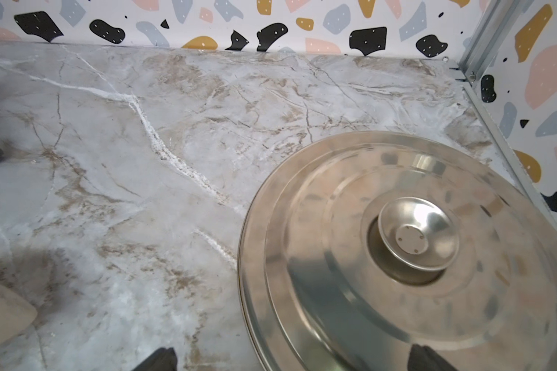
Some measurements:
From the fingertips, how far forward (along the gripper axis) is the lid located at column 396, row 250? about 0.081 metres
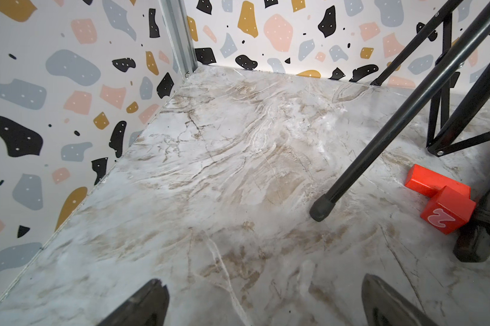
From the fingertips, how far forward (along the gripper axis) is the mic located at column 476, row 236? about 0.075 metres
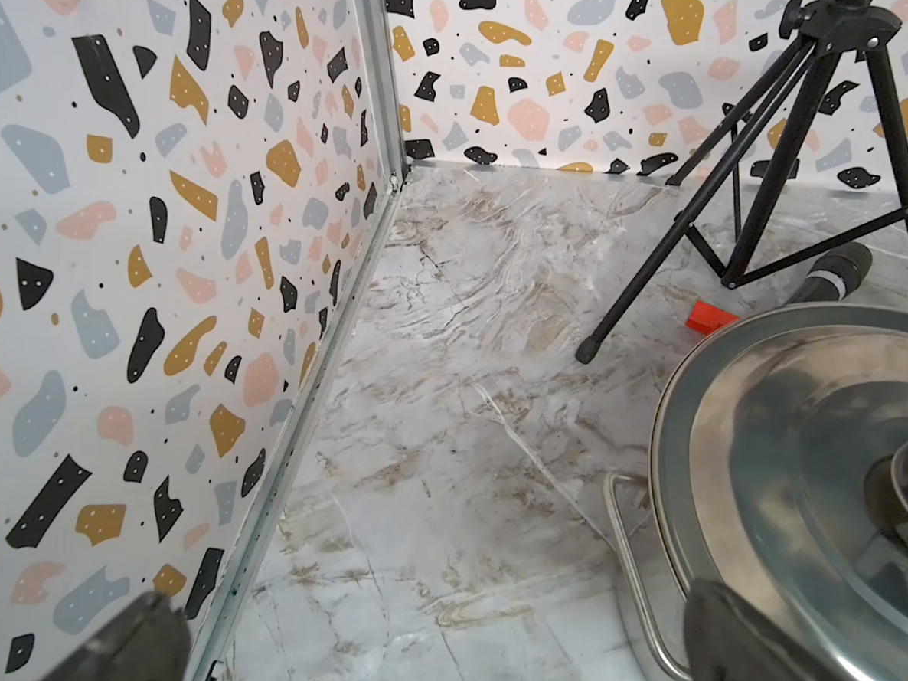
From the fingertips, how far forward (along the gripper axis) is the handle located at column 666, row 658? about 0.083 metres
